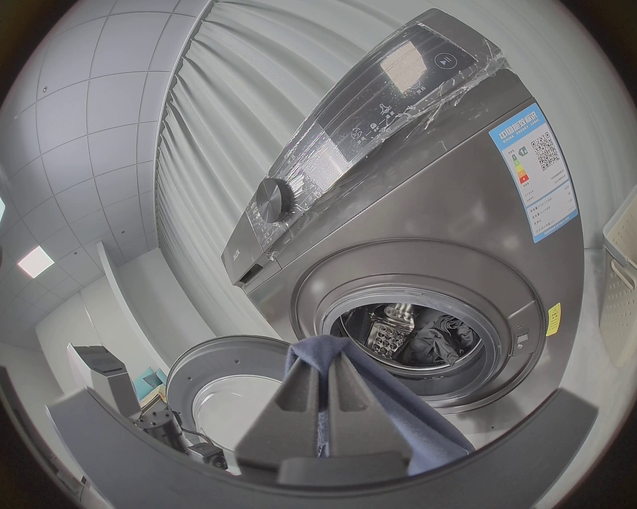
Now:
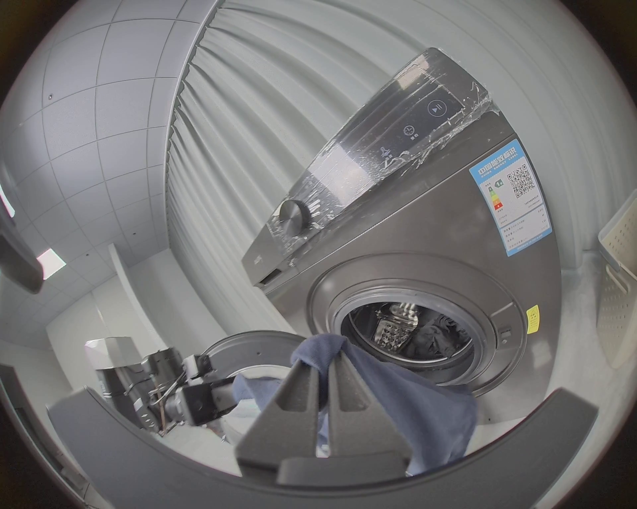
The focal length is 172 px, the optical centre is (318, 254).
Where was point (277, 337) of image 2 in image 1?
[258, 343]
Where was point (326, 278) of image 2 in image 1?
[314, 273]
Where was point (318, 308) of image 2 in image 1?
[304, 310]
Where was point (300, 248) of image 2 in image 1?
[281, 237]
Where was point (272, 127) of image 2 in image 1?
[263, 119]
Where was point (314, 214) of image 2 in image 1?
[296, 193]
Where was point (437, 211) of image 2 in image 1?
[451, 184]
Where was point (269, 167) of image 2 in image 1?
[259, 162]
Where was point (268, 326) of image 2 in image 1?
[254, 331]
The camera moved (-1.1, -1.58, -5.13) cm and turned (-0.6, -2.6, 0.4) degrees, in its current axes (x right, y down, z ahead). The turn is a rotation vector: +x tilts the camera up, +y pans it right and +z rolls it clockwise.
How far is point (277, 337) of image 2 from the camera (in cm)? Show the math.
Match in image 1: (258, 343)
Lens distortion: too large to triangulate
Depth by eye ~ 38.9 cm
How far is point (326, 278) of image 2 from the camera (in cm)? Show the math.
Match in image 1: (314, 273)
Lens distortion: small
Corrected for the turn = (314, 273) rotated by (0.6, 2.6, -0.4) degrees = (322, 271)
Shift in y = 271 - 278 = -7 px, too small to triangulate
Depth by eye ~ 31.8 cm
